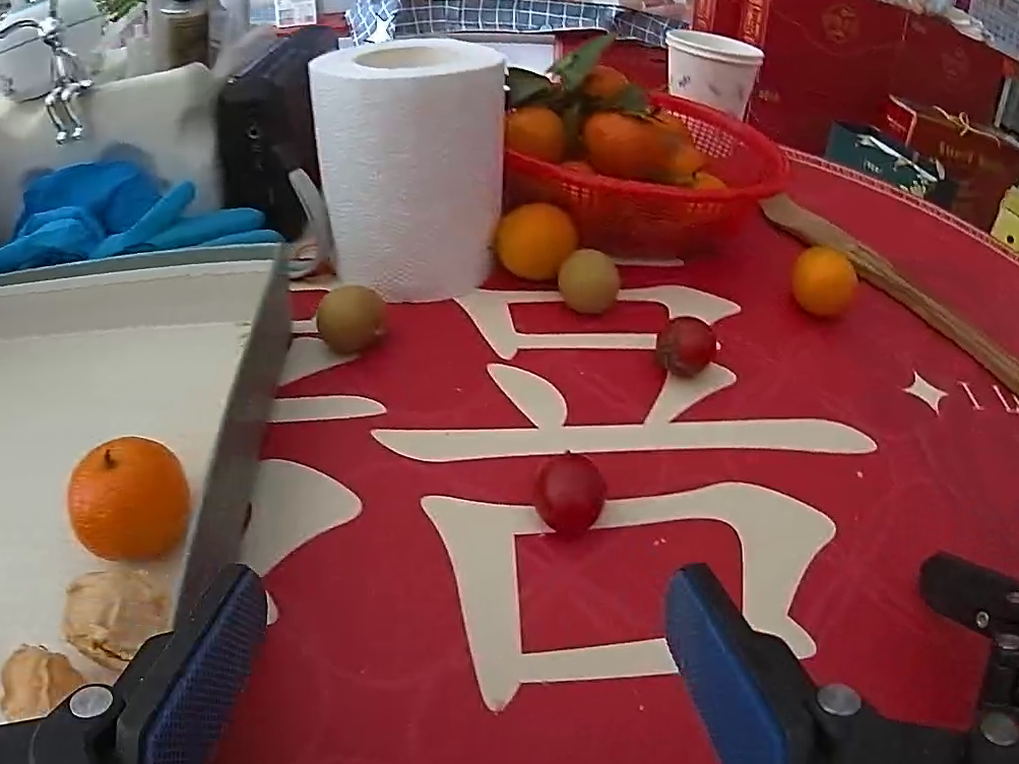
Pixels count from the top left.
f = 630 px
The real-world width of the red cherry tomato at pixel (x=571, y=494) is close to 21 millimeters.
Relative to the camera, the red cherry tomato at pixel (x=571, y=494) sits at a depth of 170 millimeters.
